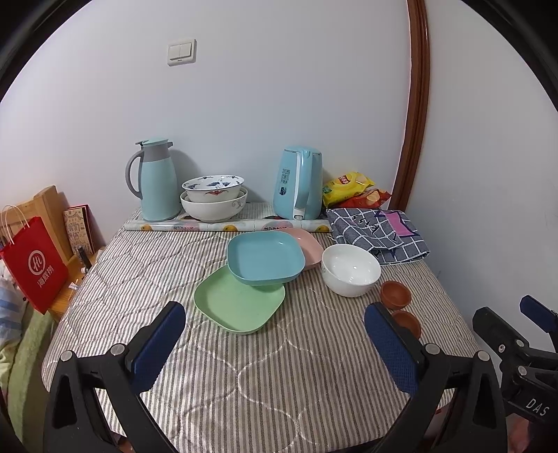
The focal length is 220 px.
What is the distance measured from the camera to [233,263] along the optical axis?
394 millimetres

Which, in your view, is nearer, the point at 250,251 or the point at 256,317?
the point at 256,317

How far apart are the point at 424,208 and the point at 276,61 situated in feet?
2.277

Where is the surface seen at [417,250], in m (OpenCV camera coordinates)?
(0.380, 0.022, 0.485)

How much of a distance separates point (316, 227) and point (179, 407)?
1.656 ft

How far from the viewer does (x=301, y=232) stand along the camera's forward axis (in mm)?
525

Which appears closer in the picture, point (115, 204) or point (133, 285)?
point (133, 285)

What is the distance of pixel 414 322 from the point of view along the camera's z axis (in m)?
0.307

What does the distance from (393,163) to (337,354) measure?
0.714 metres

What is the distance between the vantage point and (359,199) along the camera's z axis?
1.974ft

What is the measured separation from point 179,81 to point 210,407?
2.566 ft

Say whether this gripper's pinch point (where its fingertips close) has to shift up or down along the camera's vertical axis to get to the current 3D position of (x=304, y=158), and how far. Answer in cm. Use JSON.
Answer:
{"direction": "up", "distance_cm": 23.5}

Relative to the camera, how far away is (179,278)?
0.406m

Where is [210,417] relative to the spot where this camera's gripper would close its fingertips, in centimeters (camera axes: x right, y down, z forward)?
(-8.5, 19.4, 6.9)

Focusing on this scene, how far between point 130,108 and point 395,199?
102.3cm

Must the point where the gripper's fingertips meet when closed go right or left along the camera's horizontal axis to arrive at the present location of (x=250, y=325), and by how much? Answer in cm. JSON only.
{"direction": "left", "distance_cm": 4.1}

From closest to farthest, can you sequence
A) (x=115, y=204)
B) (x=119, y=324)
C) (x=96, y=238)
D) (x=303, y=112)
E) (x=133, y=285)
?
(x=119, y=324)
(x=133, y=285)
(x=303, y=112)
(x=115, y=204)
(x=96, y=238)

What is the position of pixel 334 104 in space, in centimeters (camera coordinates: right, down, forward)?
(18.8, -44.0, 56.5)

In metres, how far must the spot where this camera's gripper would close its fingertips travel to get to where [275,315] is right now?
0.241

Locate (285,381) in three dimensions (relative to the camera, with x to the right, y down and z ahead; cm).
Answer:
(1.4, 19.6, 25.6)

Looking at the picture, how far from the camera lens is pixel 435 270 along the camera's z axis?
57.5 centimetres

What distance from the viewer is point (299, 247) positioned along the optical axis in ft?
1.361

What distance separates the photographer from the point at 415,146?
23.78 inches

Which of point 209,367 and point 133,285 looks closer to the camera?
point 209,367

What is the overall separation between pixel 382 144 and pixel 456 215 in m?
0.363

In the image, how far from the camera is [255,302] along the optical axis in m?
0.370

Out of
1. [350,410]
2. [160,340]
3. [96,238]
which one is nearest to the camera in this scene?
[160,340]
